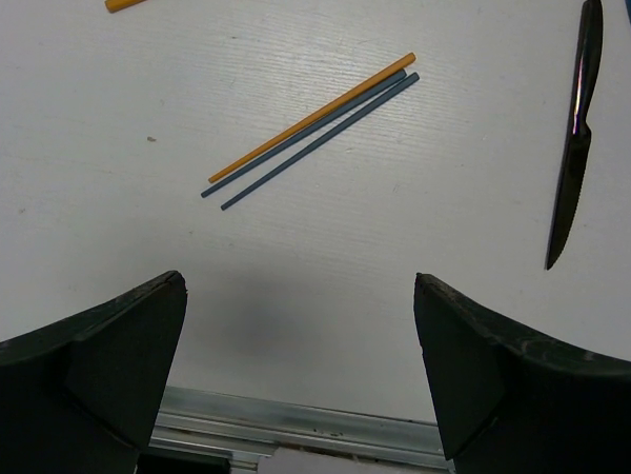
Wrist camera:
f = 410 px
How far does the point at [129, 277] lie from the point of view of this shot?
34.2 centimeters
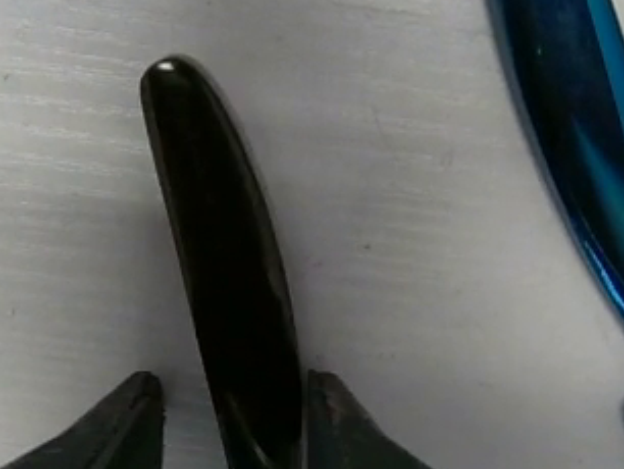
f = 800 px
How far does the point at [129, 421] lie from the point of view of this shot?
11.0 centimeters
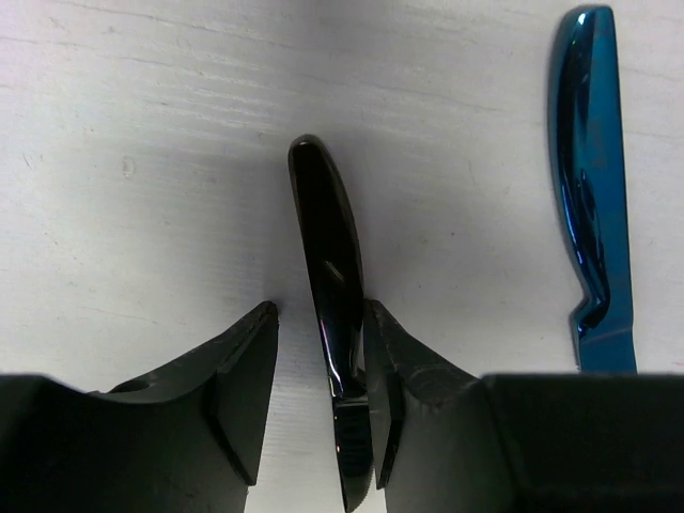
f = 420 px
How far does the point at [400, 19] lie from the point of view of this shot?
9.6 centimeters
